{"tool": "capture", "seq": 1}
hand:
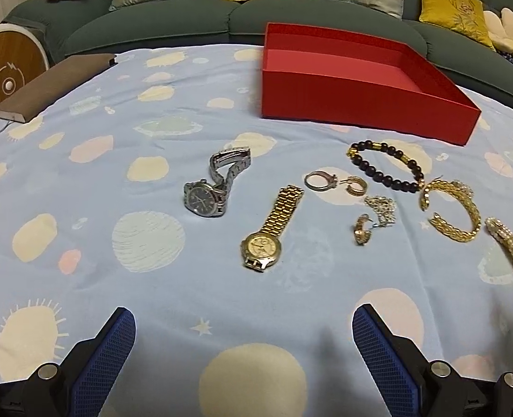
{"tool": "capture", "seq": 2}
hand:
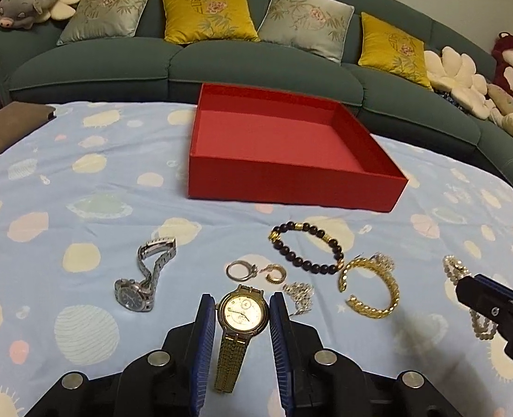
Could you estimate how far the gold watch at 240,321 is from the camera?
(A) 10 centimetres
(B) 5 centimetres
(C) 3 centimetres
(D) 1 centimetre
A
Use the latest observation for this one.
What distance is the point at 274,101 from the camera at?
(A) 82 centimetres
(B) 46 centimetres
B
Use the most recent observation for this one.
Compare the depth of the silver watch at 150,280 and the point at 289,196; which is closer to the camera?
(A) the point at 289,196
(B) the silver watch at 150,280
B
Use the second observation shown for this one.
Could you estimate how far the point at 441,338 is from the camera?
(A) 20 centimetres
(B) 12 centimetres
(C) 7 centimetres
A
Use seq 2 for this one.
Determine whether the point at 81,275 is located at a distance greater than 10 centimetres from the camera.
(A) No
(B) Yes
B
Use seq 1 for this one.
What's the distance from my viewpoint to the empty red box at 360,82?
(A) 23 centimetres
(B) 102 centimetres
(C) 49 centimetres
A
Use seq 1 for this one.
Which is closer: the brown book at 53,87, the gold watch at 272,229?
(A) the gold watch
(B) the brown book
A
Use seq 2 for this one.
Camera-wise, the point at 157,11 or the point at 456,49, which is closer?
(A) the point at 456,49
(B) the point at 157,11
B
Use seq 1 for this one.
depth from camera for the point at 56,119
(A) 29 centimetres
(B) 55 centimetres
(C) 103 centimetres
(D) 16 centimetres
A
